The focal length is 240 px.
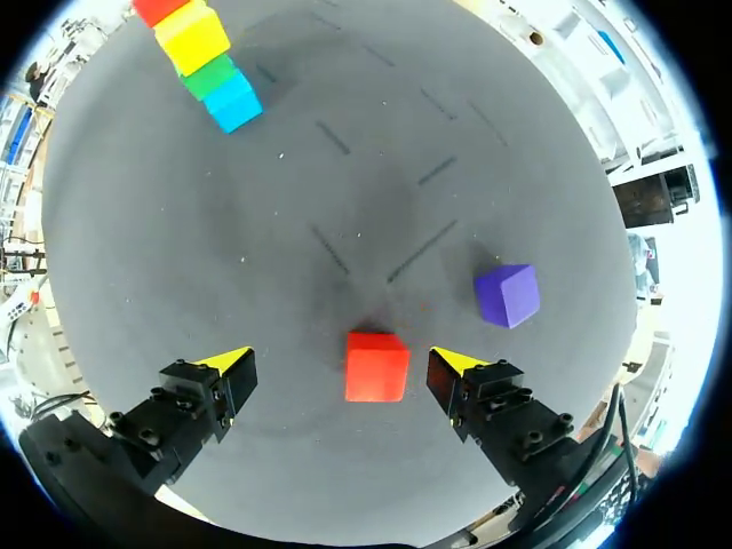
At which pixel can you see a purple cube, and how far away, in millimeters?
[509, 295], 112 millimeters

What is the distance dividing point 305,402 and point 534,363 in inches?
7.18

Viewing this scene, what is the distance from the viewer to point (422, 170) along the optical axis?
0.462ft

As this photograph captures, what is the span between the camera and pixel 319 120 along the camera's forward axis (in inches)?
5.44

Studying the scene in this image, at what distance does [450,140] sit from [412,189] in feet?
0.168

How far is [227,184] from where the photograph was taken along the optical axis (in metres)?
0.136

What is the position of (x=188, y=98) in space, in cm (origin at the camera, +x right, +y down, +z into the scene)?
(-14.0, -14.4, 13.3)

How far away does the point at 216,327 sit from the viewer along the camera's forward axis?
0.136 m

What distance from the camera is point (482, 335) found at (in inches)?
5.64

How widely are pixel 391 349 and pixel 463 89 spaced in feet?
0.663

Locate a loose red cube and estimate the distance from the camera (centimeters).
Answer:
(376, 366), 10.8 centimeters

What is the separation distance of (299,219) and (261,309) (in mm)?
58

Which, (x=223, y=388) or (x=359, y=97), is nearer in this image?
(x=223, y=388)

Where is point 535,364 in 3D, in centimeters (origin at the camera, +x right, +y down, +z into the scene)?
(15.5, 8.2, 14.6)

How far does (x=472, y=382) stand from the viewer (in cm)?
6.4

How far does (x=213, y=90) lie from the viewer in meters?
0.101

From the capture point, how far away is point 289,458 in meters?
0.137

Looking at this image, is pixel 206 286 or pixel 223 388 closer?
pixel 223 388
